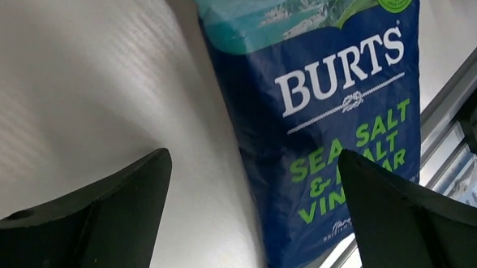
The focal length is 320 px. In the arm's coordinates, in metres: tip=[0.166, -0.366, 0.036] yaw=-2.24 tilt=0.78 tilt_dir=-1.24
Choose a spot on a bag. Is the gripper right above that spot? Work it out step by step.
Bag: at (309, 13)
Spot straight below the gripper: (255, 158)
Gap right in the image ≈ 0.019 m
Gap up in the image ≈ 0.066 m
Image right, in the arm's axes = (cos(yaw), sin(yaw)) = (cos(-2.24), sin(-2.24)) = (-0.620, -0.784)
Image up, in the arm's axes = (-sin(yaw), cos(yaw)) = (0.784, -0.620)
Move = gap right · image right + gap up · image up = 0.019 · (-0.620, -0.784) + 0.066 · (0.784, -0.620) = (0.040, -0.056) m
Goal = tip + move = (0.166, -0.366) + (0.040, -0.056) = (0.206, -0.422) m
Distance to move = √(0.040² + (-0.056)²) = 0.069 m
Lined up (within 0.02 m)? 0.069 ≥ 0.02, so no
